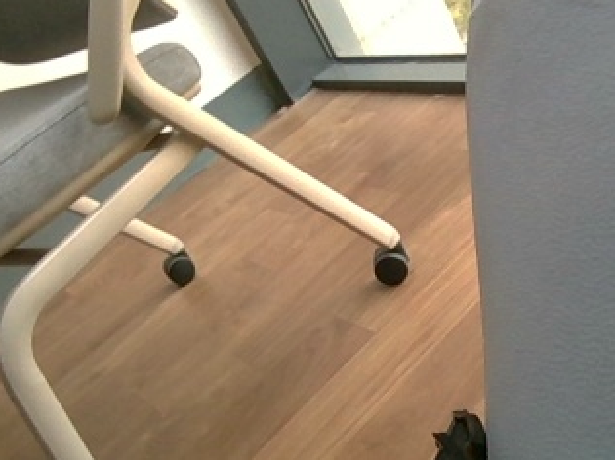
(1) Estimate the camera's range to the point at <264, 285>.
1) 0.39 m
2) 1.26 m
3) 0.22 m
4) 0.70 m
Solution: 2) 1.26 m
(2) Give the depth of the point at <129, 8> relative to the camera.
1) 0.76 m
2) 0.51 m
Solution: 1) 0.76 m
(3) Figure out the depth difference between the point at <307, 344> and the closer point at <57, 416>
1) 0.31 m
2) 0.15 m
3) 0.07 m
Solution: 1) 0.31 m
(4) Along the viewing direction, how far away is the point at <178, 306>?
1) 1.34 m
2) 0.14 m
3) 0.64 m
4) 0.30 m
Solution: 1) 1.34 m
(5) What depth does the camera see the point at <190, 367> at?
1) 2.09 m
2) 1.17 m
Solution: 2) 1.17 m
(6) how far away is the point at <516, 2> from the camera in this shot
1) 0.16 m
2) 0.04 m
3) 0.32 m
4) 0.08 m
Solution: 4) 0.08 m
